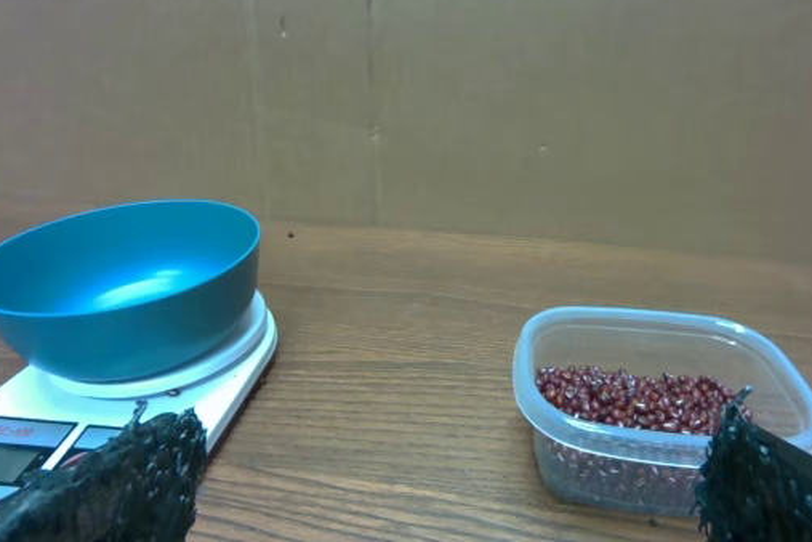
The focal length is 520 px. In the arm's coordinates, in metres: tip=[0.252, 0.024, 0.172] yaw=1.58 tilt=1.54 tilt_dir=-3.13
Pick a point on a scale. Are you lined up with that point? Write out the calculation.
Scale: at (45, 419)
Where the gripper would land if lowered vertically: below the image
Error right in the image: about -0.245 m
Error up in the image: about 0.161 m
Image right, in the arm's axes = (cos(yaw), sin(yaw)) = (cos(1.58), sin(1.58)) = (-0.009, 1.000)
Image up, in the arm's axes = (-sin(yaw), cos(yaw)) = (-1.000, -0.009)
Move = error right * image right + error up * image up = -0.245 * (-0.009, 1.000) + 0.161 * (-1.000, -0.009) = (-0.159, -0.246) m
Goal = tip + move = (0.252, 0.024) + (-0.159, -0.246) = (0.093, -0.222) m
Distance to move = sqrt((-0.159)^2 + (-0.246)^2) = 0.293 m
Lined up (within 0.02 m)? 0.293 >= 0.02, so no
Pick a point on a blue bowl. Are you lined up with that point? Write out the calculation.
Blue bowl: at (114, 292)
Where the gripper would land if lowered vertically: below the image
Error right in the image: about -0.262 m
Error up in the image: about 0.267 m
Image right, in the arm's axes = (cos(yaw), sin(yaw)) = (cos(1.58), sin(1.58)) = (-0.009, 1.000)
Image up, in the arm's axes = (-sin(yaw), cos(yaw)) = (-1.000, -0.009)
Move = error right * image right + error up * image up = -0.262 * (-0.009, 1.000) + 0.267 * (-1.000, -0.009) = (-0.265, -0.264) m
Goal = tip + move = (0.252, 0.024) + (-0.265, -0.264) = (-0.013, -0.240) m
Distance to move = sqrt((-0.265)^2 + (-0.264)^2) = 0.374 m
Lined up (within 0.02 m)? 0.374 >= 0.02, so no
